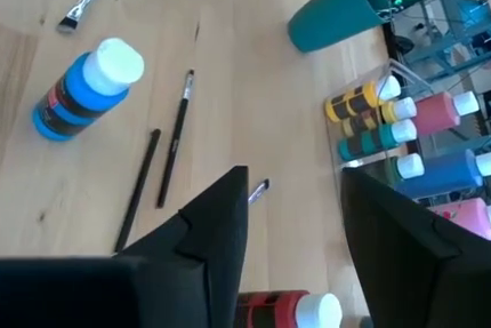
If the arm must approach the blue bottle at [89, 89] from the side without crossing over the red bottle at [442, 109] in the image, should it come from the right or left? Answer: left
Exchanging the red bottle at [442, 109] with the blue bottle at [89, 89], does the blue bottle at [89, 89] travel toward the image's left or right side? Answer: right
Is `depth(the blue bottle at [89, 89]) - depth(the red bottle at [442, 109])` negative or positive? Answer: negative
